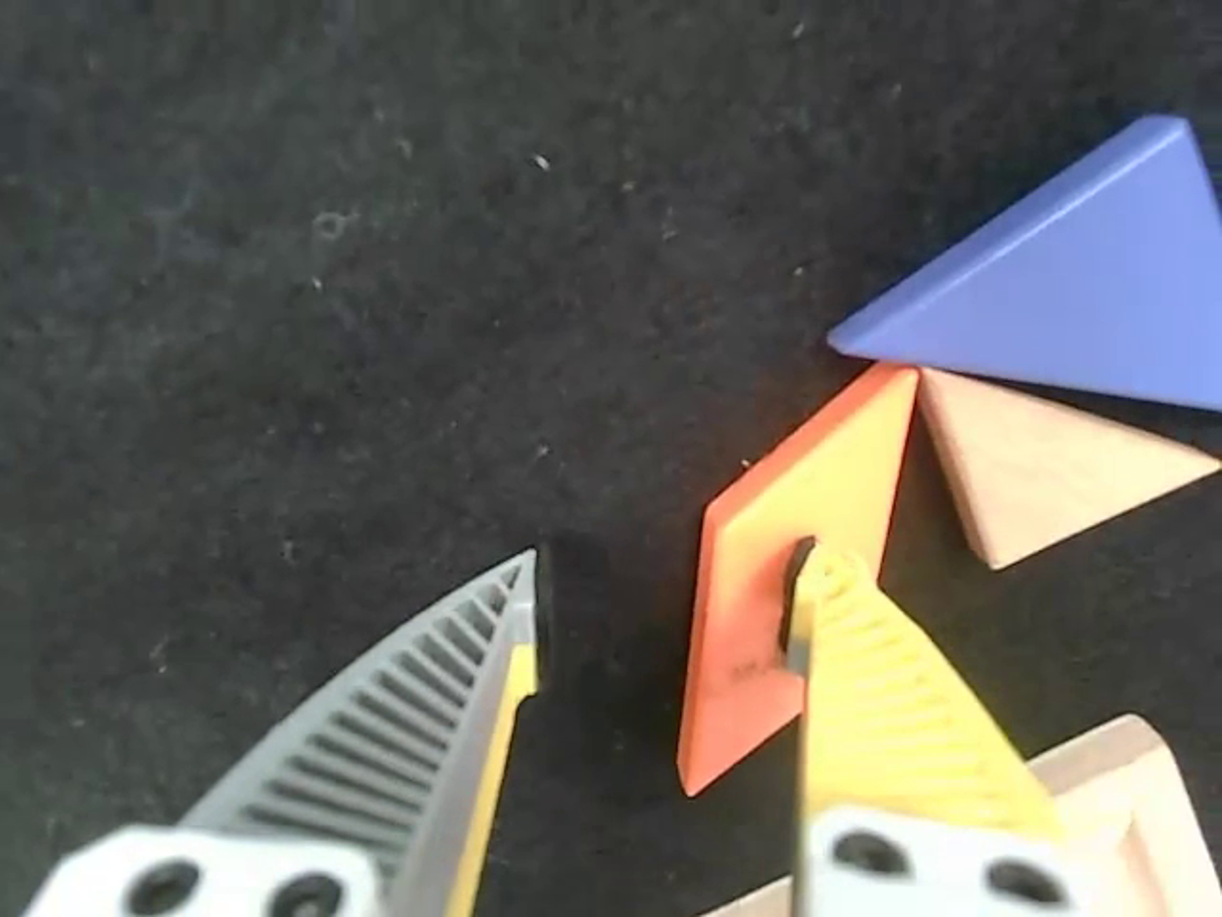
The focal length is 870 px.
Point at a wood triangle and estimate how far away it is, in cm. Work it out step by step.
Position in the image: (1041, 470)
Edges: (1030, 554), (1074, 409)
Size in pixels = √((1074 − 1030)² + (554 − 409)²) = 152 px
True size ≈ 2.2 cm
Depth = focal length × true size / size in pixels = 870 × 2.2 / 152 = 12.6 cm
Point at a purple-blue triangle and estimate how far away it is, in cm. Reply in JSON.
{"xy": [1070, 289], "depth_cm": 11.1}
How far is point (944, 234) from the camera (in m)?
0.11
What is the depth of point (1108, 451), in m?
0.12
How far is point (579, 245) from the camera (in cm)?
11.0
